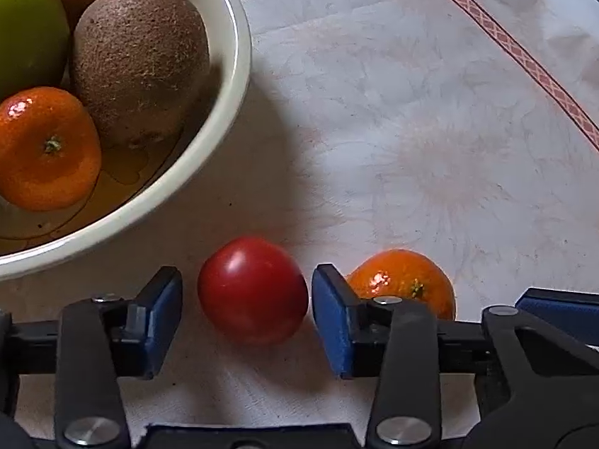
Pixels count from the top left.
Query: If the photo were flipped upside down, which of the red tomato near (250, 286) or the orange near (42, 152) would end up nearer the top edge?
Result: the red tomato
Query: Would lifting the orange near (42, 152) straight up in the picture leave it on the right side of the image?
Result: no
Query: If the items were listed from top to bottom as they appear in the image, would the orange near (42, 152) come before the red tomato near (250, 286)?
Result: yes
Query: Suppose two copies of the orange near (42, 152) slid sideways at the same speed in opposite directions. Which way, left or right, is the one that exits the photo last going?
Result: right
